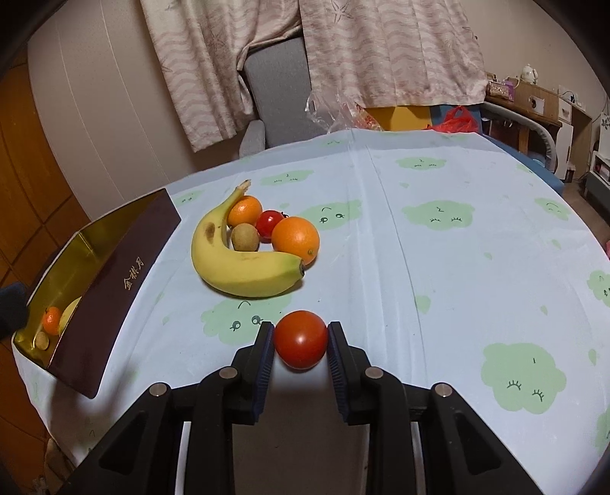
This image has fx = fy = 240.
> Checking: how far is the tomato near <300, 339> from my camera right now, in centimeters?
It's roughly 10.6 cm from the lens.
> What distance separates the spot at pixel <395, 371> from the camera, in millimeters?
Looks like 105 mm.
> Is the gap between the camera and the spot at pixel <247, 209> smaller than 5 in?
no
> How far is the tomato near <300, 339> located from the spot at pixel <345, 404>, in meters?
I get 0.042 m.
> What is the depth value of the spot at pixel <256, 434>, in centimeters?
9.6 cm, roughly.
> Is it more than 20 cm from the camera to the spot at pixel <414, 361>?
no
